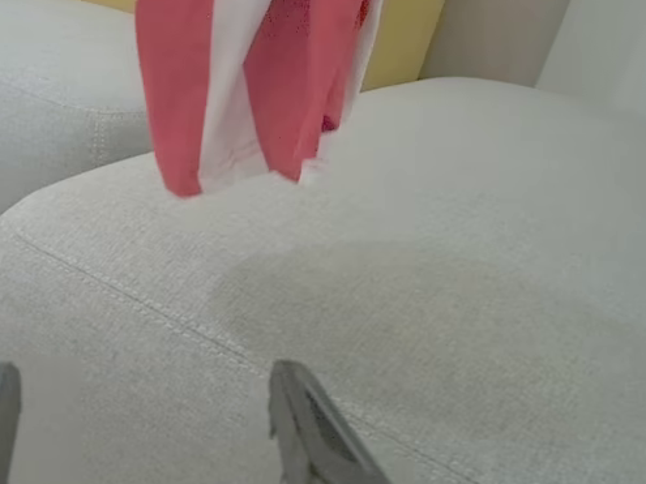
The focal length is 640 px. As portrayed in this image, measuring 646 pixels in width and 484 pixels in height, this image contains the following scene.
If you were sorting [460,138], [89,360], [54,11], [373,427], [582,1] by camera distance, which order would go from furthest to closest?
[582,1], [54,11], [460,138], [89,360], [373,427]

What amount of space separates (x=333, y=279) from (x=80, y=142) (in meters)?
0.44

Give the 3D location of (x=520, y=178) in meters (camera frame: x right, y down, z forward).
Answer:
(0.185, -0.061, 0.696)

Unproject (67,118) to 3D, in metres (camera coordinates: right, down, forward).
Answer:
(-0.305, -0.154, 0.738)

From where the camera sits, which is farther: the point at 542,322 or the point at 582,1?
the point at 582,1

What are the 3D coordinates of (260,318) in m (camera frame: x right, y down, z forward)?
(-0.039, 0.047, 0.392)

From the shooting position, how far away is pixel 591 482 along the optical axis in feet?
1.12

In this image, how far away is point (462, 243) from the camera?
514 millimetres

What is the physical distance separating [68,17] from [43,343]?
2.734ft

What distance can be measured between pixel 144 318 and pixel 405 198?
26.8 cm

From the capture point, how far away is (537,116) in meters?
1.02

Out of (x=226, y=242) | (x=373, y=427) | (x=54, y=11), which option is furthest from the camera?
(x=54, y=11)

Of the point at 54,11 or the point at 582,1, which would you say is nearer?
the point at 54,11

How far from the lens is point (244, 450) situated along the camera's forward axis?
1.162 feet

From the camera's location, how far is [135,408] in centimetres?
38.4

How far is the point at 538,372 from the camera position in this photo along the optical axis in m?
0.39

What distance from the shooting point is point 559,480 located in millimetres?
339

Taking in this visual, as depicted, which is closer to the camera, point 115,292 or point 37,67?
point 115,292

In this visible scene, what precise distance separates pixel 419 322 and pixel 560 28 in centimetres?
137.4

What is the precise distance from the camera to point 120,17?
1.15 metres

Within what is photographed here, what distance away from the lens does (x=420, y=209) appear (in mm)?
559

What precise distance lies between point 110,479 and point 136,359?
0.309 ft

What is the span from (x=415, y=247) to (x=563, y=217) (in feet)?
0.62
